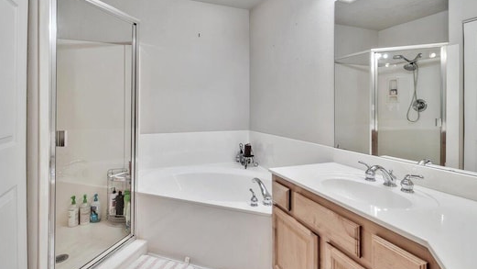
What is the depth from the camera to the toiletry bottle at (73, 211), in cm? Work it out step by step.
Opposite edges: (73, 195), (72, 227)
True span across the view ~ 25.6 cm
Apparent span = sqrt((73 - 72)**2 + (227 - 195)**2) = 32 px
Focal length ~ 240 px
Distance from the camera = focal length * true span / apparent span = 240 * 25.6 / 32 = 192.0 cm
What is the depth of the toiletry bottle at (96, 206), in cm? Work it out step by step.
Opposite edges: (95, 193), (95, 222)
True span across the view ~ 26.1 cm
Apparent span = 222 - 193 = 29 px
Distance from the camera = focal length * true span / apparent span = 240 * 26.1 / 29 = 216.0 cm
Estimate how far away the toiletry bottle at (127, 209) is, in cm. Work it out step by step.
Opposite edges: (127, 189), (127, 227)
True span across the view ~ 33.0 cm
Apparent span = 227 - 189 = 38 px
Distance from the camera = focal length * true span / apparent span = 240 * 33.0 / 38 = 208.4 cm
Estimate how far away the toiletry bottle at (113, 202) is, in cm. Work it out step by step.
Opposite edges: (114, 187), (112, 216)
True span across the view ~ 25.8 cm
Apparent span = sqrt((114 - 112)**2 + (216 - 187)**2) = 29 px
Distance from the camera = focal length * true span / apparent span = 240 * 25.8 / 29 = 213.5 cm
